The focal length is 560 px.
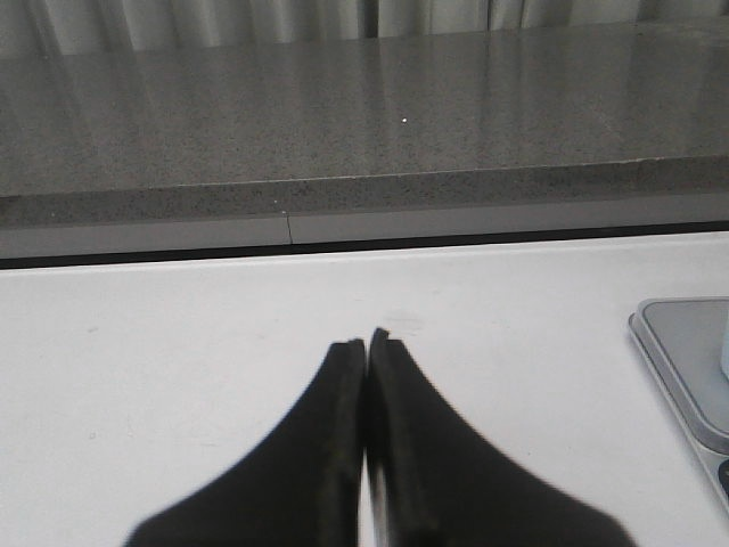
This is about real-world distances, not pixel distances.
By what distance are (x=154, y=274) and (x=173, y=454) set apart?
255mm

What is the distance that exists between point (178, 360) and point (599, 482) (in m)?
0.35

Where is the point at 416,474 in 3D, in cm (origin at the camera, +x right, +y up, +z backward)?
(0.6, -2.8, -7.1)

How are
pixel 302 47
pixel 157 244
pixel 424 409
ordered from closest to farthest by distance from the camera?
pixel 424 409 → pixel 157 244 → pixel 302 47

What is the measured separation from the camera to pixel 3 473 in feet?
1.35

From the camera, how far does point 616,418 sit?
1.390ft

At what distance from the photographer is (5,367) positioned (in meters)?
0.51

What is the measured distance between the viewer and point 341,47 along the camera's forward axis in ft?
3.46

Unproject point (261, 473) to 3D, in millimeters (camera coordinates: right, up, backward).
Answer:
(-13, -28, -71)

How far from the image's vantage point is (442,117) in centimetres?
70.9

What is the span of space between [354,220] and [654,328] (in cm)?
31.1

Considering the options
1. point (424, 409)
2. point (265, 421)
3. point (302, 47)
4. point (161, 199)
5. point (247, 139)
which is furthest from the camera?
point (302, 47)

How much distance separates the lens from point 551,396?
44.5cm

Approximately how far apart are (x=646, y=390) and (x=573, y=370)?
55mm

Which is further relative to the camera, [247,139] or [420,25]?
[420,25]

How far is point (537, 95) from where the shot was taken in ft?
2.49

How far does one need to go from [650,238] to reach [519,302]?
0.19 meters

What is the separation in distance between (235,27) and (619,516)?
1065 mm

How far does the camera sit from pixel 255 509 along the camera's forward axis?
2.46 inches

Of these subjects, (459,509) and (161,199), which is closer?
(459,509)

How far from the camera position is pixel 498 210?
2.009 feet

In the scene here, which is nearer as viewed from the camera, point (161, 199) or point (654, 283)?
point (654, 283)

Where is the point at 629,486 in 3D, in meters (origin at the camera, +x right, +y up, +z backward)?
(0.176, -0.159, -0.377)
